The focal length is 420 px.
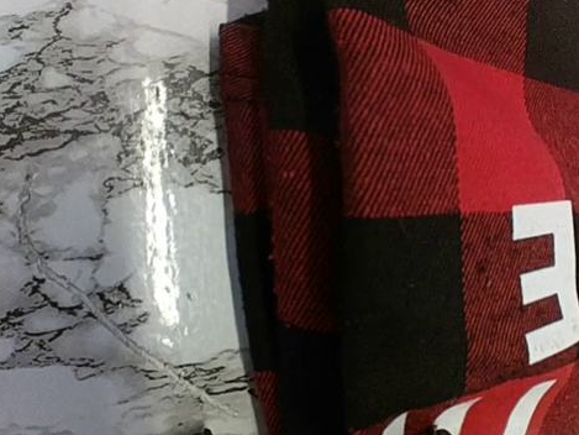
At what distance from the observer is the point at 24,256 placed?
7.9 centimetres

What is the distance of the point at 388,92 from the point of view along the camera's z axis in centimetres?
6.9

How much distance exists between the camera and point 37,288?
0.264ft

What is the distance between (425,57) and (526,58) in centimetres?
4.1

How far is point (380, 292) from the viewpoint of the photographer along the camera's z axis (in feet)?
0.225

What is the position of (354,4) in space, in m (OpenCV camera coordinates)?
(0.012, -0.039, 0.070)

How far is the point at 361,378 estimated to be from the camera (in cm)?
6.9

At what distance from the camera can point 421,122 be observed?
0.071m

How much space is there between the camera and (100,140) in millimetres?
87

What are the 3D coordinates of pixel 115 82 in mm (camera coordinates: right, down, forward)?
(-41, -32, 88)

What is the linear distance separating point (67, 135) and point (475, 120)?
3.47 inches

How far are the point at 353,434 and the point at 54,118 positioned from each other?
9.2 centimetres

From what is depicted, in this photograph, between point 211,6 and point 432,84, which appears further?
point 211,6

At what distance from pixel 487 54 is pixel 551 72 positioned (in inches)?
1.14

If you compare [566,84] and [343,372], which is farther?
[566,84]

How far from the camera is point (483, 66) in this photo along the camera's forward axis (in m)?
0.085

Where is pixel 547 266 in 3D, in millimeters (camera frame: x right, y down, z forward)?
(62, 11, 87)

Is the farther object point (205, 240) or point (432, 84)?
point (205, 240)

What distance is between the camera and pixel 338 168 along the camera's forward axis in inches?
2.99

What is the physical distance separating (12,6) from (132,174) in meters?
0.053

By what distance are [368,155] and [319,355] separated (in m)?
0.040
